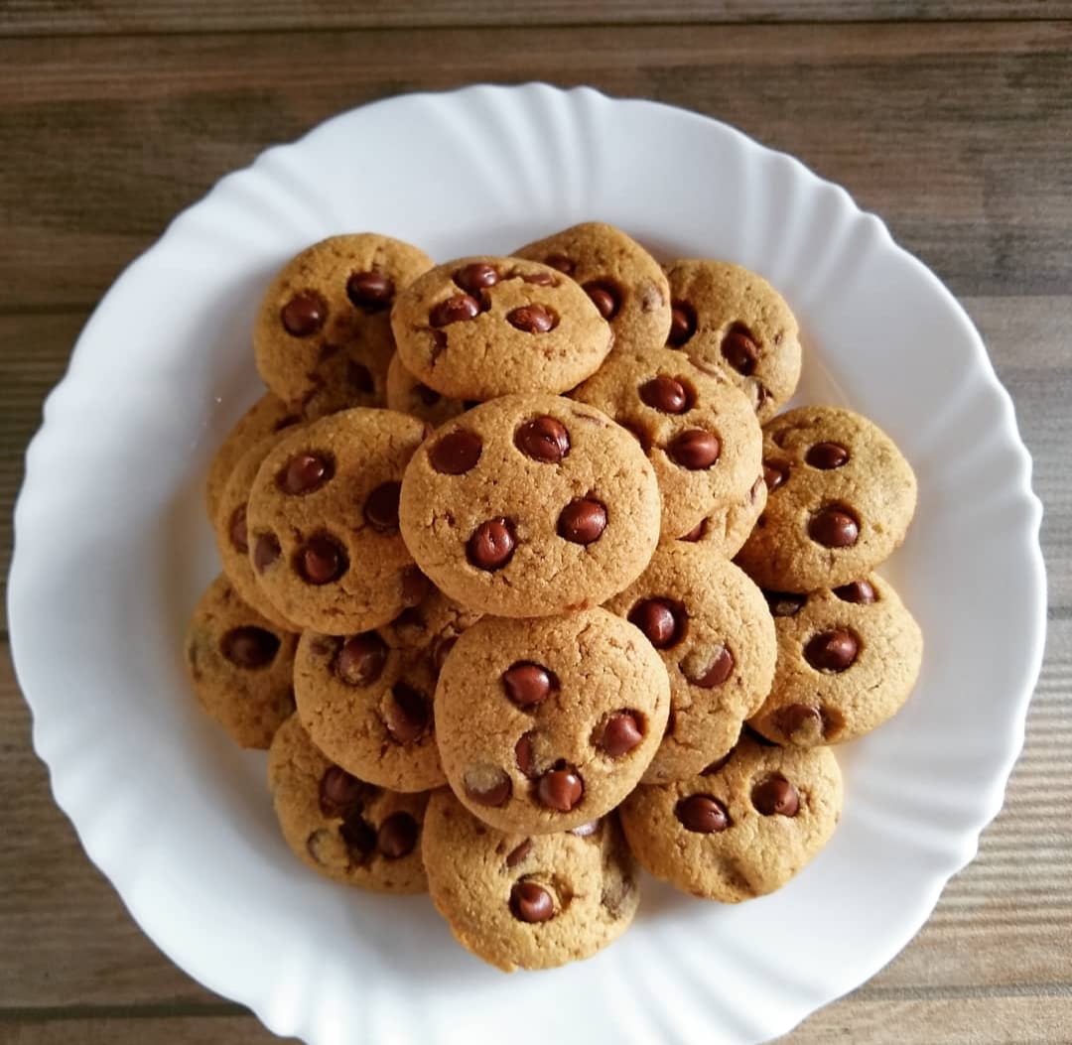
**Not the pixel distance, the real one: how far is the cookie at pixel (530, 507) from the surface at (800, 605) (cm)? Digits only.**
8.8

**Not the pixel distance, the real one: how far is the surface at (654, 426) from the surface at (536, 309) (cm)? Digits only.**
3.9

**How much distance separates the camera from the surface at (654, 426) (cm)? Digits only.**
36.7

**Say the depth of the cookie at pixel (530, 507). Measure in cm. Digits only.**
34.3

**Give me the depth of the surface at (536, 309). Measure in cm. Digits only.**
36.9

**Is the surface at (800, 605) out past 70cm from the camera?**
No.

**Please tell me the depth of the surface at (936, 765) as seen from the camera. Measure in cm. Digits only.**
39.4

